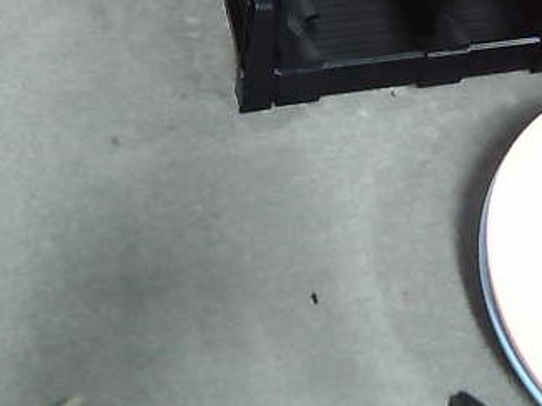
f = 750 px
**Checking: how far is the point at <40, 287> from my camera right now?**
Depth: 33.2 centimetres.

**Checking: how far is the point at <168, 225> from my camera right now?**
Depth: 35.1 centimetres.

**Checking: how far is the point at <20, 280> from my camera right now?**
Depth: 33.2 centimetres.

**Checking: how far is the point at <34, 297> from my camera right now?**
Depth: 32.9 centimetres.

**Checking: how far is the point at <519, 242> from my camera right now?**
Depth: 36.0 centimetres.

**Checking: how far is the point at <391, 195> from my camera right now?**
Depth: 37.1 centimetres.

